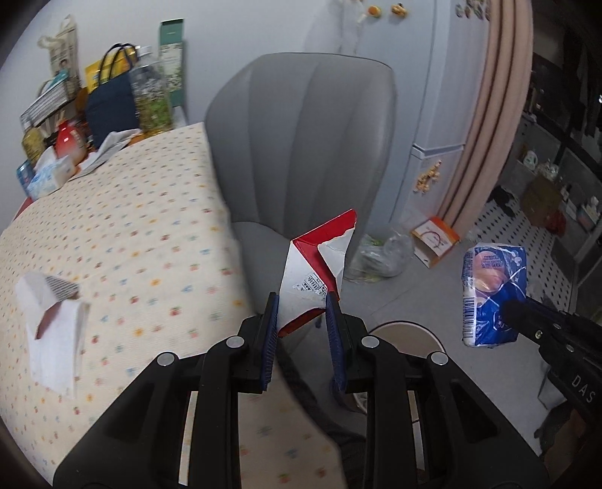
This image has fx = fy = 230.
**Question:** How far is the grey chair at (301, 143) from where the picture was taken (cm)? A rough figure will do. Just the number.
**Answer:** 46

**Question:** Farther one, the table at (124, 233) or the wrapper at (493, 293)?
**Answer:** table

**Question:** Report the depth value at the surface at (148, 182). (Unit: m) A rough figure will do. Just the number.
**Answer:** 0.28

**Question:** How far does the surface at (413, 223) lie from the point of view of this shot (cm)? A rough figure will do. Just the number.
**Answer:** 108

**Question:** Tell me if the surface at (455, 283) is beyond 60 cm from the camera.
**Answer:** Yes

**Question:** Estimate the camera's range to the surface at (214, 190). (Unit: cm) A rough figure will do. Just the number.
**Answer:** 29

